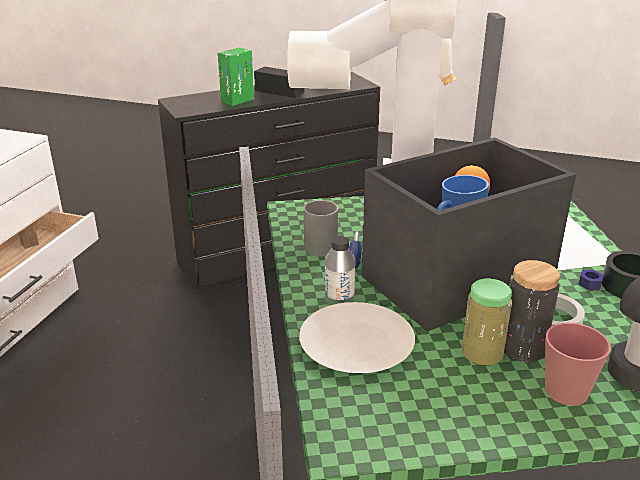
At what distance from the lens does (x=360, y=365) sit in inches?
42.44

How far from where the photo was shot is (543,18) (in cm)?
336.2

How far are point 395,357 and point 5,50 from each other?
13.940ft

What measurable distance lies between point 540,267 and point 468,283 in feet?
0.465

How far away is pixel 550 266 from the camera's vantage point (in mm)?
1064

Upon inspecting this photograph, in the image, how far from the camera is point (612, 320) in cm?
119.8

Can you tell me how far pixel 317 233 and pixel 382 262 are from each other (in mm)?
175

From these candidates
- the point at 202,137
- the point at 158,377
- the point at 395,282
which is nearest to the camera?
the point at 395,282

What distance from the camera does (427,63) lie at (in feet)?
4.312

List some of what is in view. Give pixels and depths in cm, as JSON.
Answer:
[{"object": "plate", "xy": [357, 337], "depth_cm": 115.0}, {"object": "cup", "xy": [571, 372], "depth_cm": 97.8}]

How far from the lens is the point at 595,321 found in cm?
119.6

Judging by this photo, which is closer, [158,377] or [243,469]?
[243,469]

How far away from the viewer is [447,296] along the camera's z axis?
115.6 cm

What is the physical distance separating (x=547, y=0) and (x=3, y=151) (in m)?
2.526

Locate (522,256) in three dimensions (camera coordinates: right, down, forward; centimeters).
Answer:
(35.3, 2.9, 121.5)

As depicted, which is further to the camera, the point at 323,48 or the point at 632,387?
the point at 323,48

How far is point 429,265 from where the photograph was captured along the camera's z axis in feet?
3.655

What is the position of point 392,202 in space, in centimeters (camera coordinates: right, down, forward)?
(12.1, -6.2, 116.1)
